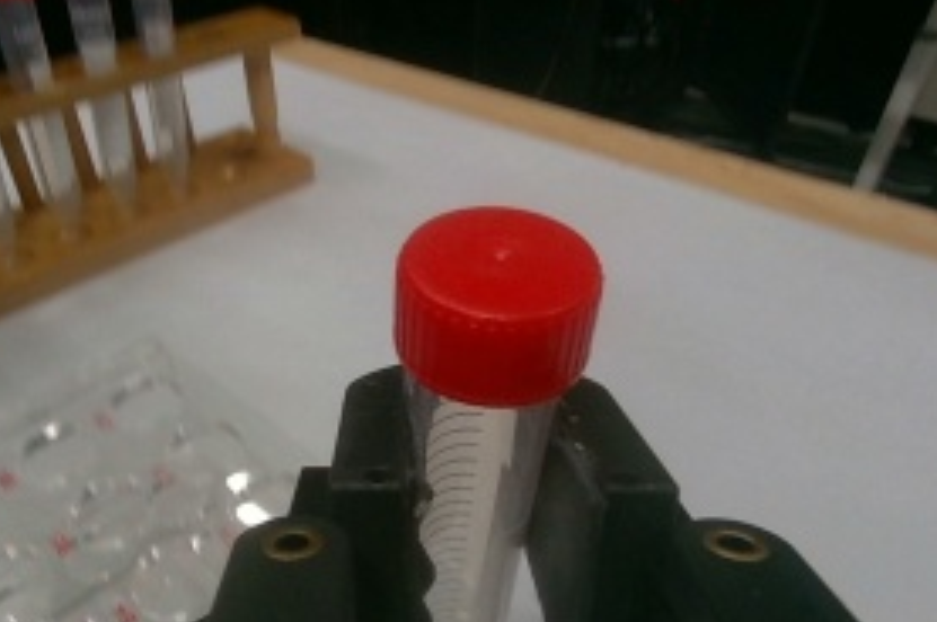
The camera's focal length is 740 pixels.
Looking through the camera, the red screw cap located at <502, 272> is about 6 cm away.
